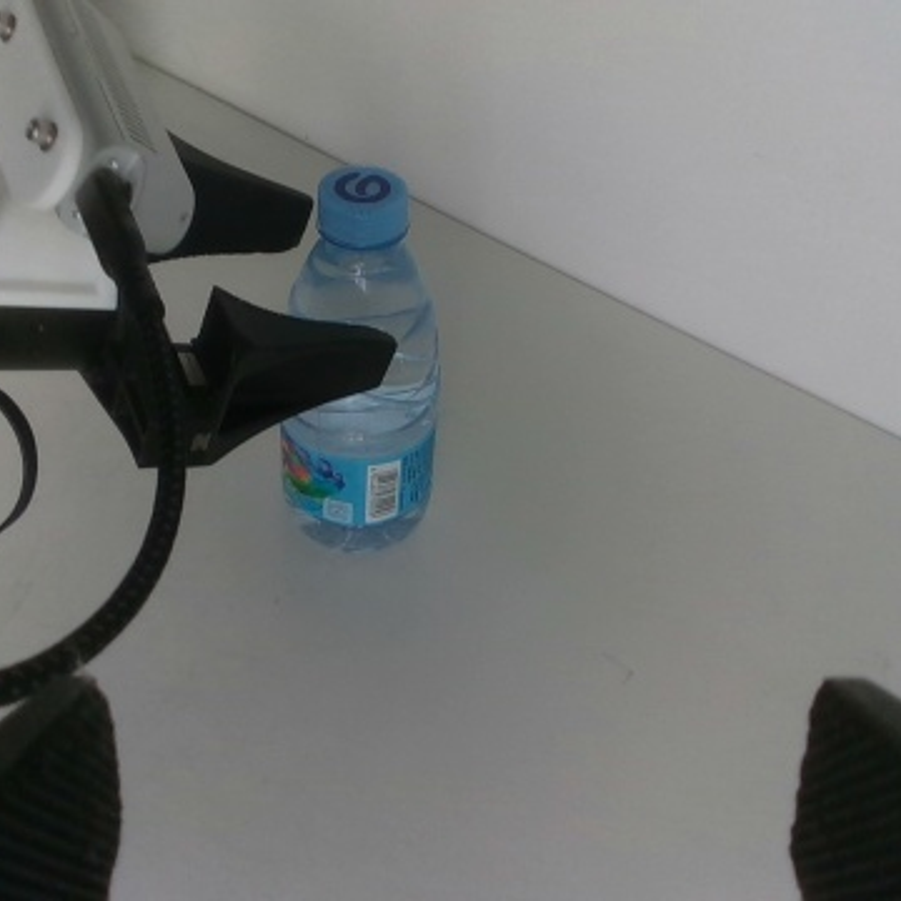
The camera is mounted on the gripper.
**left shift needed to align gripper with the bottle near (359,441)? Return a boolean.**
True

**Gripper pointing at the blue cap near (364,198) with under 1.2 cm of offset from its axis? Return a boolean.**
False

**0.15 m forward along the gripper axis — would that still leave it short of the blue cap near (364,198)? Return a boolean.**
True

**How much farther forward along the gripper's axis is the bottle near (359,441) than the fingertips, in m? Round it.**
0.31 m.

